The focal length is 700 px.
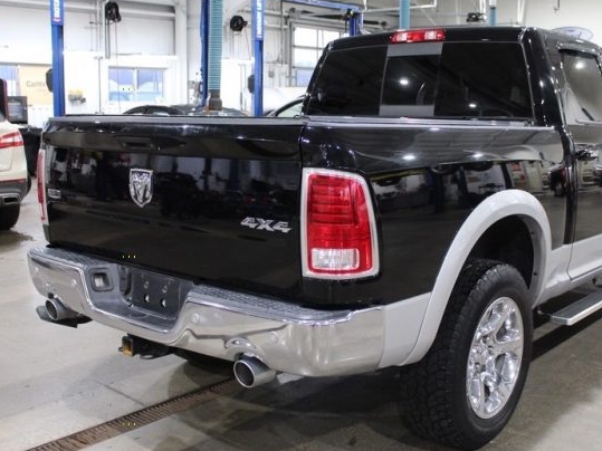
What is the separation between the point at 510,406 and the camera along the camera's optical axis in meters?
2.86

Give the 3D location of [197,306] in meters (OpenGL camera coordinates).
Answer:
(-0.34, -0.26, -2.32)

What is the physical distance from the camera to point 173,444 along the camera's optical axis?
114 inches

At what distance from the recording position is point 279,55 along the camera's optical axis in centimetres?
2468

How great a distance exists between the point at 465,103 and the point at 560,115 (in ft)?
1.56

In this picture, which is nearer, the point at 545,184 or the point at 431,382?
the point at 431,382

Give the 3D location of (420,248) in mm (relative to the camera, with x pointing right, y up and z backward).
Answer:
(398, -76, -2321)

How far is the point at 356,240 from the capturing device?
212cm

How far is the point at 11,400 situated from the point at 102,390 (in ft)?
1.30

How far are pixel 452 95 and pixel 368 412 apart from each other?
5.30ft

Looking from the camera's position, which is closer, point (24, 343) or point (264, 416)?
point (264, 416)

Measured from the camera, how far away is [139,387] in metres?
3.49

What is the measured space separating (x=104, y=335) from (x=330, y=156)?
2622 millimetres

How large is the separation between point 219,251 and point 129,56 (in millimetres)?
14868

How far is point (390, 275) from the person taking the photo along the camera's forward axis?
222cm

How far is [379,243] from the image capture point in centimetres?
217

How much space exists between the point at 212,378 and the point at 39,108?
13100 millimetres

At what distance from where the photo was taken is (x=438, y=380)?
250 cm

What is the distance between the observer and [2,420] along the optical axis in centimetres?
317

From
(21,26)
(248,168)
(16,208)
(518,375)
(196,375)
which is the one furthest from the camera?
(21,26)

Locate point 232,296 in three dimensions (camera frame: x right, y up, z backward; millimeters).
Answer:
(-221, -231, -2326)

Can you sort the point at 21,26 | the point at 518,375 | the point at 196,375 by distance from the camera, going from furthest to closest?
1. the point at 21,26
2. the point at 196,375
3. the point at 518,375
